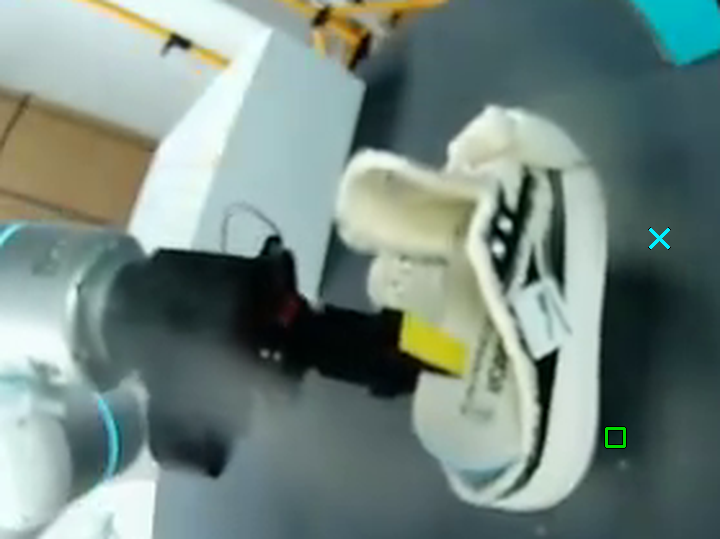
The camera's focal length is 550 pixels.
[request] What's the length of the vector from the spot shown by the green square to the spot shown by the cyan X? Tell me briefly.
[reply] I get 4.6 inches.
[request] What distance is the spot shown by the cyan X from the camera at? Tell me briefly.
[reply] I'd say 10.9 inches.
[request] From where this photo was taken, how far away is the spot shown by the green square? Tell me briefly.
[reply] Close to 10.0 inches.
